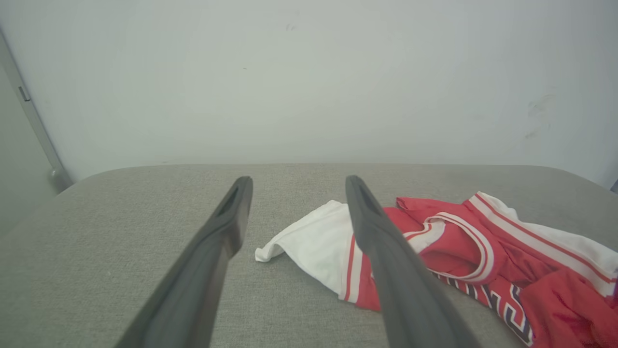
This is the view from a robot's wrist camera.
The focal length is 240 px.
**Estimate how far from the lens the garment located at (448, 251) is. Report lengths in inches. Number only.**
8.8

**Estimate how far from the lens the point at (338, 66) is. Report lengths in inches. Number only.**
22.6

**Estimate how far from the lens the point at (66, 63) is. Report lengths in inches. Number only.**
20.7

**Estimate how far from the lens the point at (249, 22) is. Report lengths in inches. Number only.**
20.4

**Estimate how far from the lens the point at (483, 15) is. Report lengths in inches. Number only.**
21.4

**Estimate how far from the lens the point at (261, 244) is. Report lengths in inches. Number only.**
11.0

